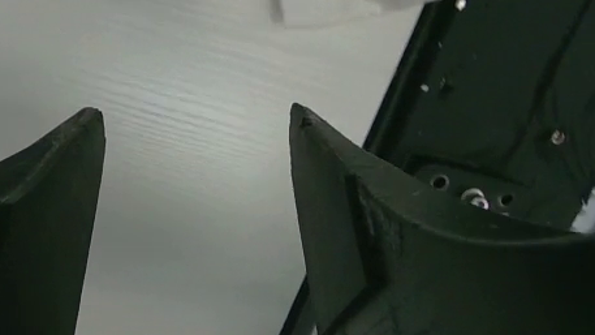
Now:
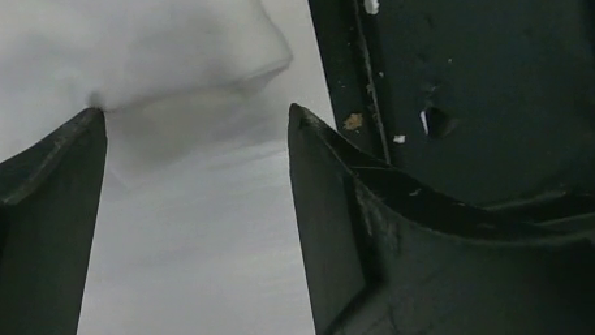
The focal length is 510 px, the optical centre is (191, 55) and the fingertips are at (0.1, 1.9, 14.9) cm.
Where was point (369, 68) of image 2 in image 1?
[436, 38]
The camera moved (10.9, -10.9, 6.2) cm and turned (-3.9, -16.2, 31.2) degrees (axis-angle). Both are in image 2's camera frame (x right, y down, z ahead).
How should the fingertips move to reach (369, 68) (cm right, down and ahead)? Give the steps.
Match in image 1: (436, 38)
Lens distortion: small
With the camera's turn undone = (436, 38) rotated by (3.9, 16.2, -31.2) degrees = (577, -198)
Shift in y = -198 - 68 = -266 px
Pixels from centre = -198 - 55 = -253 px
Depth = (focal length * move down - pixels from centre * move ahead) / shift = (510 * (-10.9) - (-253) * 6.2) / (-266) = (-5559 - (-1568.6)) / (-266) = -3990.4 / (-266) = 15.0 cm
Right of the camera = (x - centre x) * depth / focal length = (369 - 191) * 15.0 / 510 = 5.2 cm
Down from the camera = (y - centre y) * depth / focal length = (68 - 55) * 15.0 / 510 = 0.4 cm
Offset = (right, down, depth) - fingertips = (5.2, 0.4, 15.0) - (0.1, 1.9, 14.9) = (5.1, -1.5, 0.1) cm
Is that point where the fingertips would close? no
